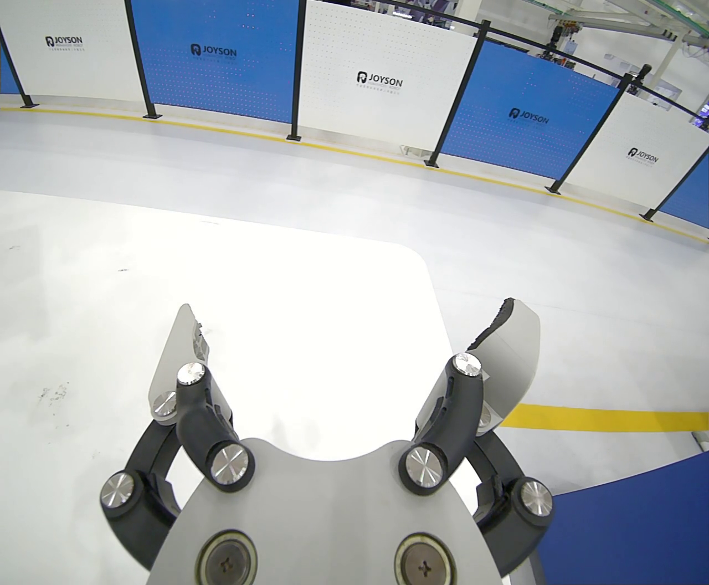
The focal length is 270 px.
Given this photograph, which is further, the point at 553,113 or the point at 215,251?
the point at 553,113

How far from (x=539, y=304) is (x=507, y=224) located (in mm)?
834

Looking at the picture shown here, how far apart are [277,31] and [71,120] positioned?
1855mm

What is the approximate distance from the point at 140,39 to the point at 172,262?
288.1 cm

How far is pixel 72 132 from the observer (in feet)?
6.37

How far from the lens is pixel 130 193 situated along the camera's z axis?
59.30 inches

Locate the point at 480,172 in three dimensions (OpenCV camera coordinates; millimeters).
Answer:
(1471, -1179, 2596)

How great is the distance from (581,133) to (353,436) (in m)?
3.51

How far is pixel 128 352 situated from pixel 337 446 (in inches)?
9.27

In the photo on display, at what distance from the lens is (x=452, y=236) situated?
5.759ft

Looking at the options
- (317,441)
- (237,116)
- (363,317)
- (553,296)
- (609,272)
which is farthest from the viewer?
(237,116)

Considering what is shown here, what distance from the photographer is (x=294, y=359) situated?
0.30m

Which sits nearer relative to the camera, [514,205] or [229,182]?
[229,182]

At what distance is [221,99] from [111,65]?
945 mm

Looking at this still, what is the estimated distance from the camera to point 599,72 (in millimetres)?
2004

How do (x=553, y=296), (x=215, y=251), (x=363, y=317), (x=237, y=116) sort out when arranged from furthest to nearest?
1. (x=237, y=116)
2. (x=553, y=296)
3. (x=215, y=251)
4. (x=363, y=317)

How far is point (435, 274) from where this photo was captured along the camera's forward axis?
1.47m

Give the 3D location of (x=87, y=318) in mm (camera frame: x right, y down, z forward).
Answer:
(-281, 34, 298)

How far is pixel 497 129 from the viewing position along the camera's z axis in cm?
230.7

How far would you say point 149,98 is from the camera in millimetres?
2278

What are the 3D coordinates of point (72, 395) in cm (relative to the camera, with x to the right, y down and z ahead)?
(-24.6, 10.0, 24.3)

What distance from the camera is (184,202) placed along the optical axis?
1517 mm

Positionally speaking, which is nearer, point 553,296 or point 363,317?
point 363,317
